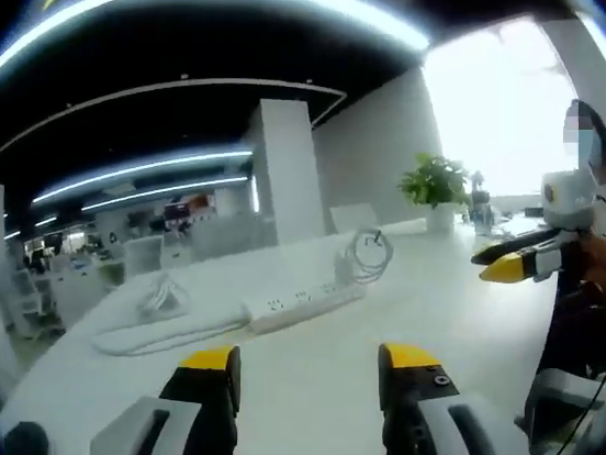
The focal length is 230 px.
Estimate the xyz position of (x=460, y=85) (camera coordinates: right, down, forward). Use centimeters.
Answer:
(148.5, -138.0, 151.7)

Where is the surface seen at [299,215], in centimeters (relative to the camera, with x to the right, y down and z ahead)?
(-4.6, -13.7, 278.1)

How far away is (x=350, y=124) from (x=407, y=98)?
0.95 meters

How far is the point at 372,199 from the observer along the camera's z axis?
2.81 metres

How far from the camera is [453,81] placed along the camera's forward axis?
1559 mm

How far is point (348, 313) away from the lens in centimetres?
32.0

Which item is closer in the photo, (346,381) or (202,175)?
(346,381)

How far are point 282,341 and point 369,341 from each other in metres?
0.11

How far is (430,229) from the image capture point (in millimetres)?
927

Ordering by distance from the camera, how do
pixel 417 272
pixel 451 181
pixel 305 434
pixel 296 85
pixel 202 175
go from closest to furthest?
pixel 305 434 → pixel 417 272 → pixel 451 181 → pixel 296 85 → pixel 202 175

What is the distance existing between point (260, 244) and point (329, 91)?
240.7 centimetres

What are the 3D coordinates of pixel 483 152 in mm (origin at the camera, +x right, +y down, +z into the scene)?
(1604, -697, 1531)

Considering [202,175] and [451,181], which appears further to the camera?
[202,175]

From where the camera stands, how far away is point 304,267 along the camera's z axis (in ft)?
2.12

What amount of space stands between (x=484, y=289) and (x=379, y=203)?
256.7cm

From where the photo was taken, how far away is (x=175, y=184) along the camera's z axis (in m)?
4.22

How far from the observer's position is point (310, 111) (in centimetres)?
308.8

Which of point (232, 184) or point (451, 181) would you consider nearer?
point (451, 181)

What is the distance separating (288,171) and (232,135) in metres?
1.55

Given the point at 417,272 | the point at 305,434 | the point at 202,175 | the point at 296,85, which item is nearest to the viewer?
the point at 305,434

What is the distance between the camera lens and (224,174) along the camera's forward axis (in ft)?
15.11

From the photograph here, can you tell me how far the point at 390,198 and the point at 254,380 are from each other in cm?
266.0

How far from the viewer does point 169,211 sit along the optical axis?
4278 mm
